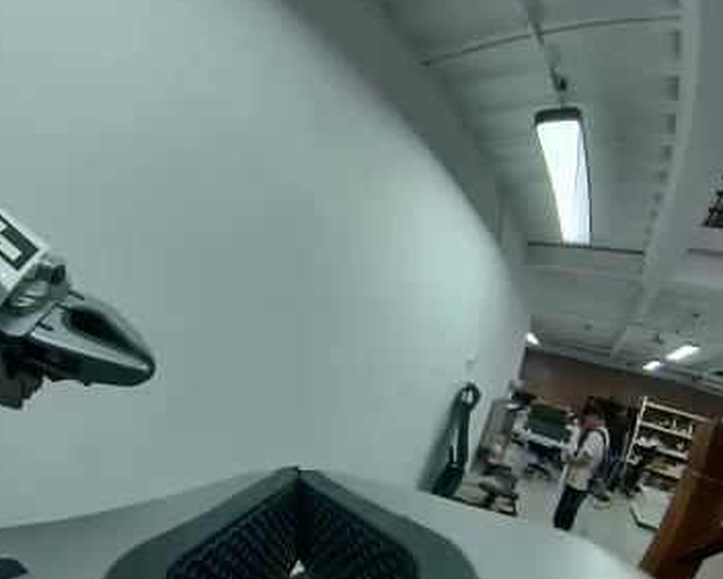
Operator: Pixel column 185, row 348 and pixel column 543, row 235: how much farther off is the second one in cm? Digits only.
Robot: 206.2
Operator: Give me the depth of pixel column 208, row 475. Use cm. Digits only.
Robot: 73.5
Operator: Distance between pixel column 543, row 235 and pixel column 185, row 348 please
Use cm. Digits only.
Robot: 300.9
